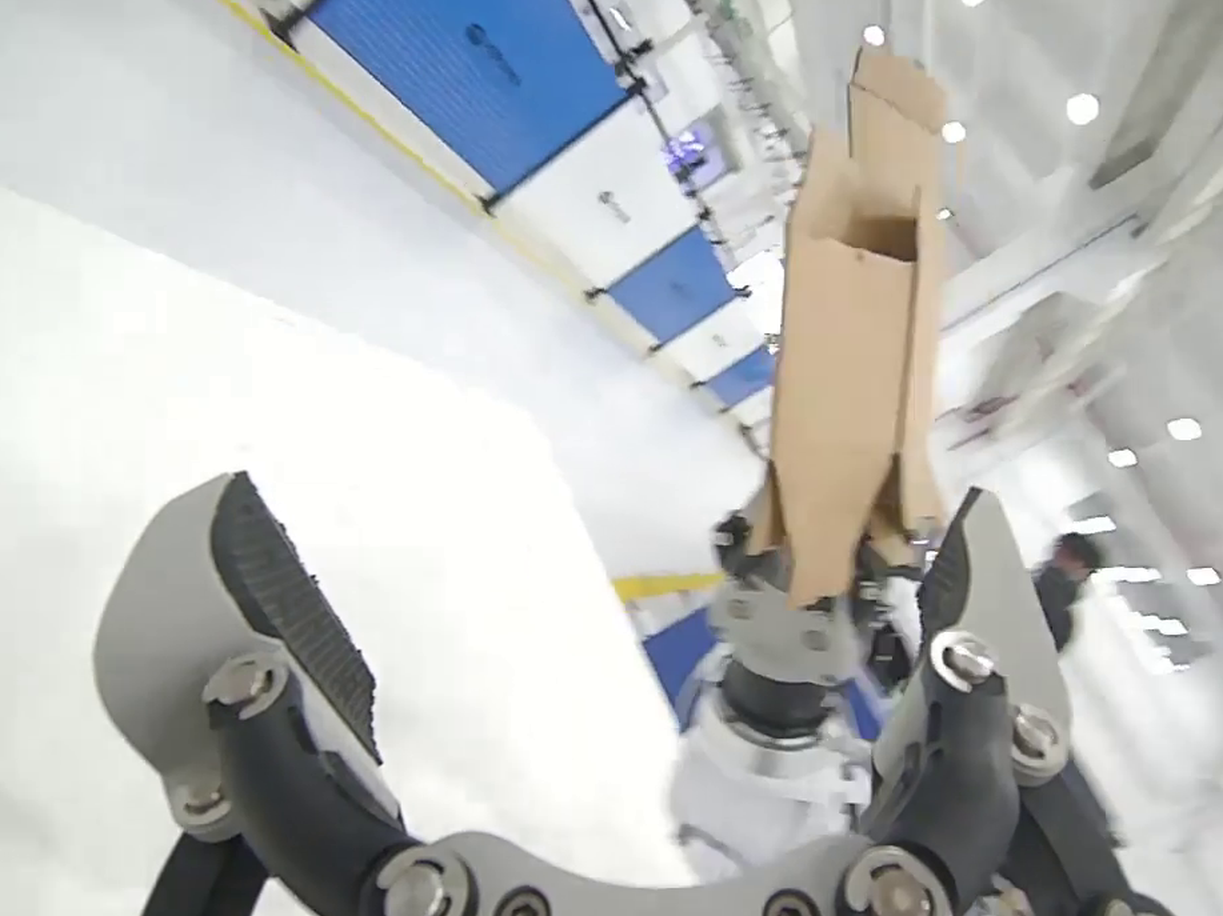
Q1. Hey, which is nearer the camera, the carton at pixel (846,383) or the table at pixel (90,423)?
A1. carton

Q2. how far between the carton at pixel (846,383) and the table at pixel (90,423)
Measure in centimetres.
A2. 35.6

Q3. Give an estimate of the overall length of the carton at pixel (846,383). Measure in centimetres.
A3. 22.8

